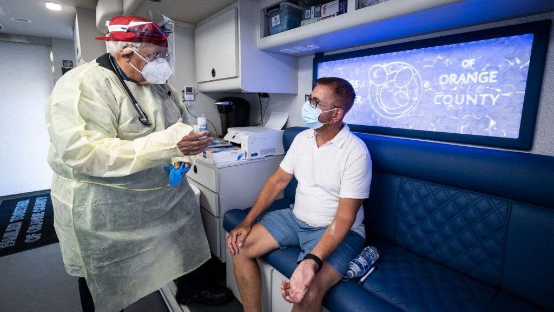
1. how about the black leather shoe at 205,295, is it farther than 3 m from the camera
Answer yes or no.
No
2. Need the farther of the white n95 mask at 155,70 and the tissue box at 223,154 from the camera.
tissue box
